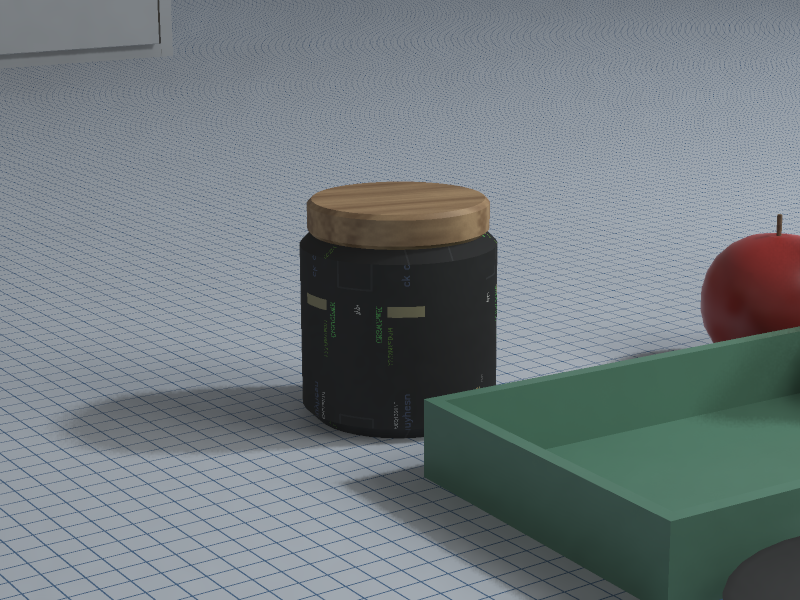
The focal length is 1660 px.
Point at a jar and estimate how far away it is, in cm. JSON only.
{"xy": [395, 303], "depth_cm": 69.1}
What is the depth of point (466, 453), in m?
0.636
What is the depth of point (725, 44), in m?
2.287
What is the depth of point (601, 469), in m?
0.666
